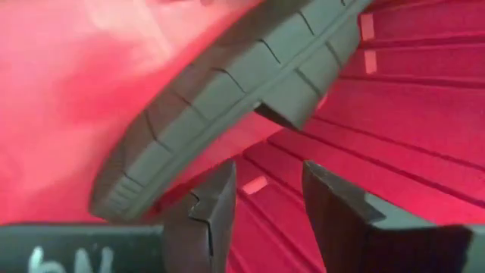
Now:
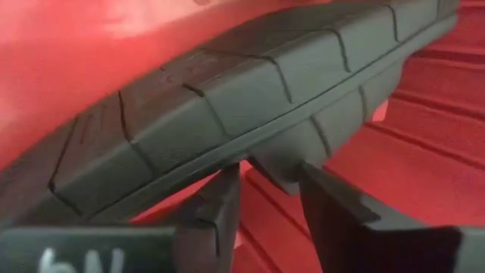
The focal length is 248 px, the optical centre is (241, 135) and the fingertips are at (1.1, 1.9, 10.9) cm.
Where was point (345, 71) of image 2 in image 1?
[312, 35]
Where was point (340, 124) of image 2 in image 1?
[319, 71]
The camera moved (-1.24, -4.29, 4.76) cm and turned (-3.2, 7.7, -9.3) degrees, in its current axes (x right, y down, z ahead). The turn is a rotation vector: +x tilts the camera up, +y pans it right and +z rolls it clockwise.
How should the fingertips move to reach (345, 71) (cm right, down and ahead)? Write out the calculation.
Same point in image 1: (312, 35)
Lens distortion: small
With the camera's turn undone = (312, 35) rotated by (3.2, -7.7, 9.3) degrees = (294, 32)
Shift in x = 294 - 345 = -51 px
Pixels from centre = 294 - 241 = 53 px
Depth = (focal length × move right - pixels from centre × move ahead) / shift = (248 × (-1.24) - 53 × 4.76) / (-51) = (-307.52 - 252.28) / (-51) = -559.8 / (-51) = 11.0 cm
Right of the camera = (x - centre x) × depth / focal length = (345 - 241) × 11.0 / 248 = 4.6 cm
Down from the camera = (y - centre y) × depth / focal length = (71 - 135) × 11.0 / 248 = -2.8 cm
From the fingertips = (right, down, depth) - fingertips = (4.6, -2.8, 11.0) - (1.1, 1.9, 10.9) = (3.5, -4.7, 0.1) cm
Would the fingertips close on that exact spot? no
